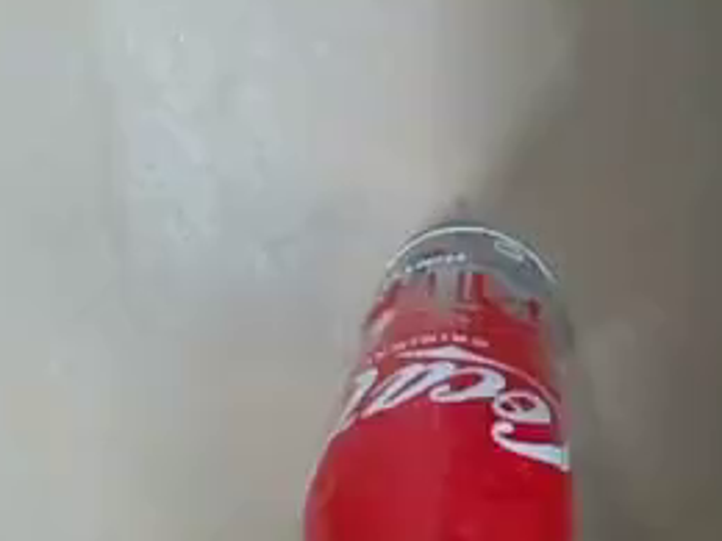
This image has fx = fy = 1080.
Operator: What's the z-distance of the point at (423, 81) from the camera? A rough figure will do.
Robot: Close to 0.28 meters.
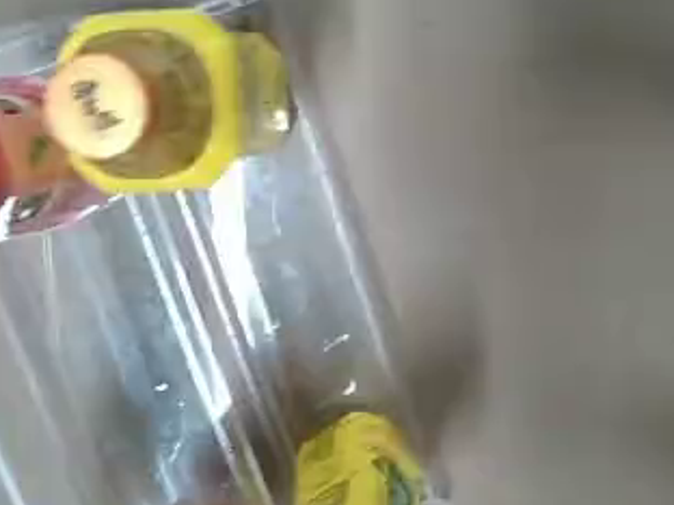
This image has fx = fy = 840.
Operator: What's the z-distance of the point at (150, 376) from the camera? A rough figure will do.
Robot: Close to 0.48 meters.
